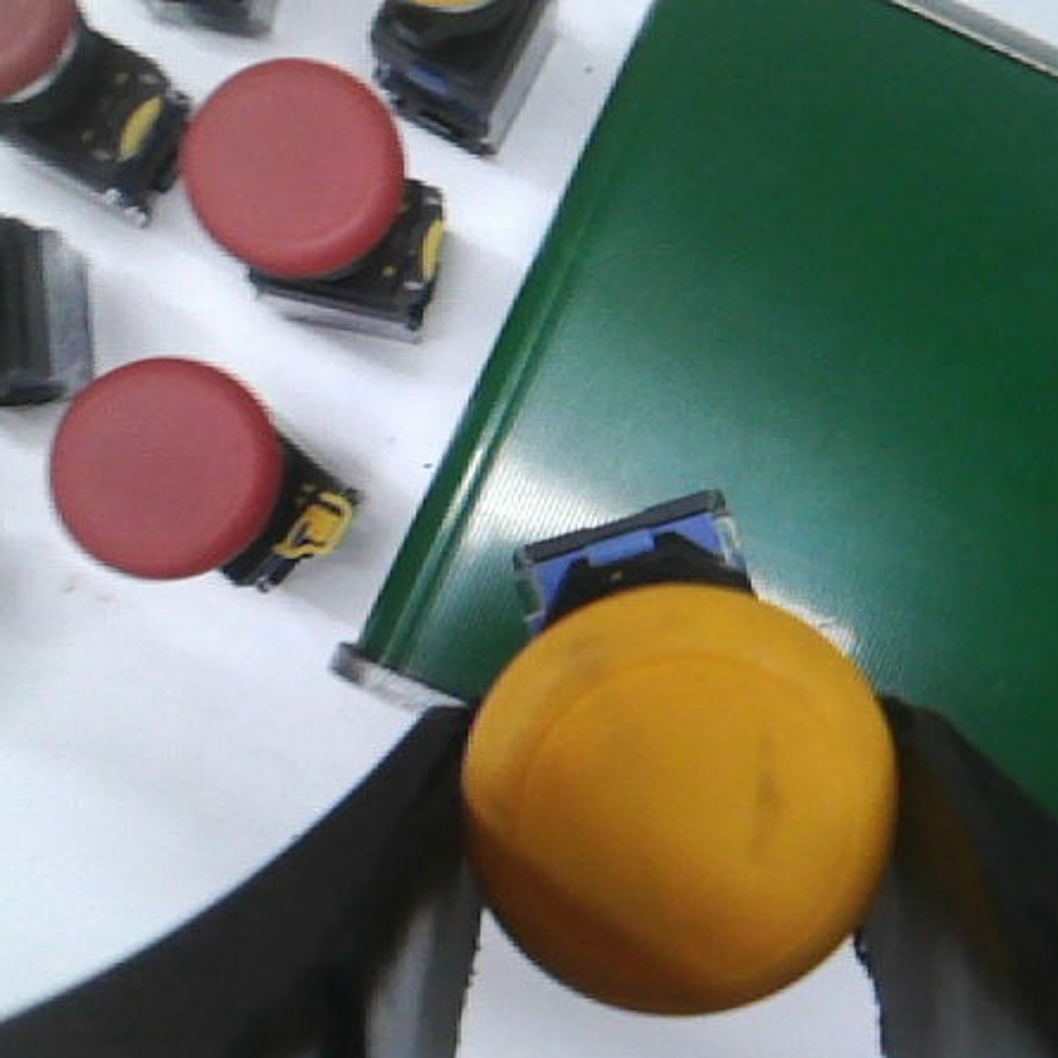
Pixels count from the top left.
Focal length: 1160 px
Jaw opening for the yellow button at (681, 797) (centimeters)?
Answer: approx. 3.9 centimeters
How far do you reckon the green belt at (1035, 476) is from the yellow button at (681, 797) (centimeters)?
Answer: approx. 14.0 centimeters
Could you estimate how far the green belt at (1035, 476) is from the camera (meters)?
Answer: approx. 0.220 meters
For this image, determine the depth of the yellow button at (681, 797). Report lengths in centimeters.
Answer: approx. 10.1 centimeters
